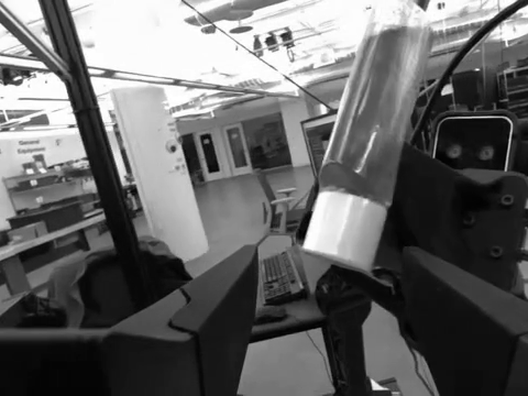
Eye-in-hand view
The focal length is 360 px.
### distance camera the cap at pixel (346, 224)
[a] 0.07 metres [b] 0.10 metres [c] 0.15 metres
[b] 0.10 metres

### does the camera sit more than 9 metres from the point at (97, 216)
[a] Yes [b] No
[b] No

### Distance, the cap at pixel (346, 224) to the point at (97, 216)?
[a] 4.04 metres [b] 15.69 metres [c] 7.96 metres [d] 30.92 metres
[a] 4.04 metres

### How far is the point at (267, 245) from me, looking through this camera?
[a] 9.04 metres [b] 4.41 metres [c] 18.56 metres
[b] 4.41 metres

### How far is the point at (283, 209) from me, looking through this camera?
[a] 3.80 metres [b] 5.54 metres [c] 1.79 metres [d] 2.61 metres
[a] 3.80 metres

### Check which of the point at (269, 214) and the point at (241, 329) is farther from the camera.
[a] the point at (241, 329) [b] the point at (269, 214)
[b] the point at (269, 214)

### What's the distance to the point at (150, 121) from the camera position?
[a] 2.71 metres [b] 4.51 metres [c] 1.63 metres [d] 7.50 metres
[b] 4.51 metres

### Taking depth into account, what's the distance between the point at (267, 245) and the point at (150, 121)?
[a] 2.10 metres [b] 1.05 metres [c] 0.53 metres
[a] 2.10 metres

